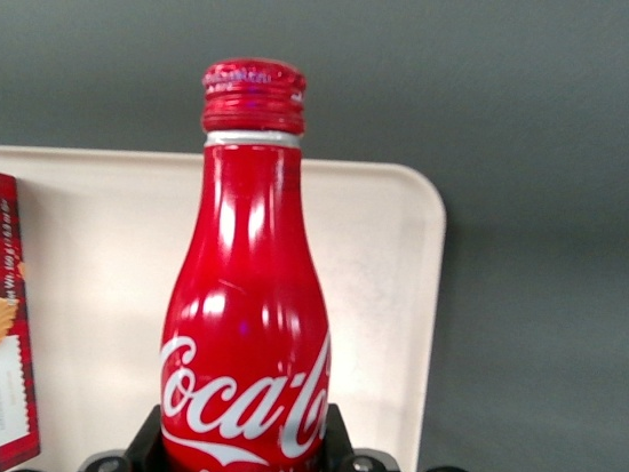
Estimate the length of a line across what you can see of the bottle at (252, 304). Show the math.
Physical size ~ 4.1 cm
Edges: (169, 304), (324, 304)
Size in pixels = 324 - 169 = 155 px
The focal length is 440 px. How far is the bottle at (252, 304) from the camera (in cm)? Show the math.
Distance = focal length * physical size / size in pixels = 440 * 4.1 / 155 = 11.6 cm
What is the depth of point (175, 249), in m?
0.304
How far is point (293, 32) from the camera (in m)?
0.288
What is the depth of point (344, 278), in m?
0.277
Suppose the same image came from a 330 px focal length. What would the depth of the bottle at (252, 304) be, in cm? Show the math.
Distance = focal length * physical size / size in pixels = 330 * 4.1 / 155 = 8.7 cm
